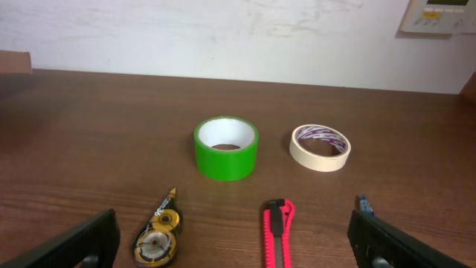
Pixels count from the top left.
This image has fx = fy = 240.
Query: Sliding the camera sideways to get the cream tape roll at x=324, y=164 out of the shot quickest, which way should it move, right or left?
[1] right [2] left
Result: 2
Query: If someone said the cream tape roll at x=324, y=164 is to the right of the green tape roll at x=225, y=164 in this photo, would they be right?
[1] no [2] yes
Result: 2
